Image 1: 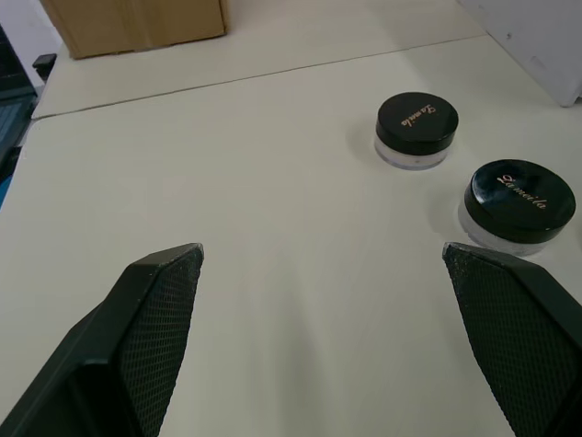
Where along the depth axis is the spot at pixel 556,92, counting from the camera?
roughly 26.7 cm
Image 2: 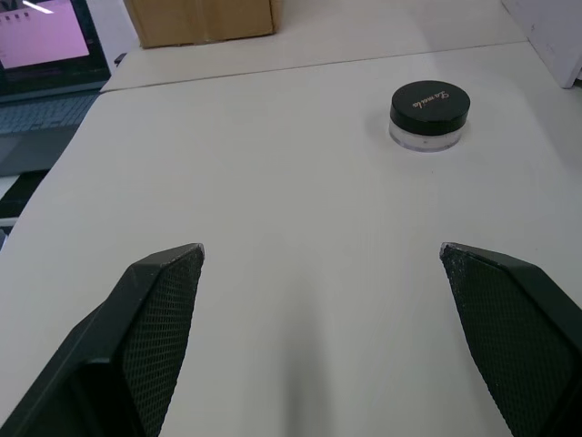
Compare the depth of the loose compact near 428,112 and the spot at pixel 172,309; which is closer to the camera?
the spot at pixel 172,309
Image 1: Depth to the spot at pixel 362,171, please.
roughly 24.9 cm
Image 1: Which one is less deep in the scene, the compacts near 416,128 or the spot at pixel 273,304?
the spot at pixel 273,304
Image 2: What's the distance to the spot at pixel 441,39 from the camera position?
roughly 35.3 cm
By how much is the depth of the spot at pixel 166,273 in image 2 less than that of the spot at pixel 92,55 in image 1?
30.2 cm
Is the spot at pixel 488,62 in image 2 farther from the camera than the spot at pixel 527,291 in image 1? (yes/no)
yes
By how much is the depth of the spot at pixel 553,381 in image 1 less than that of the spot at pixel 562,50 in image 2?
21.0 cm
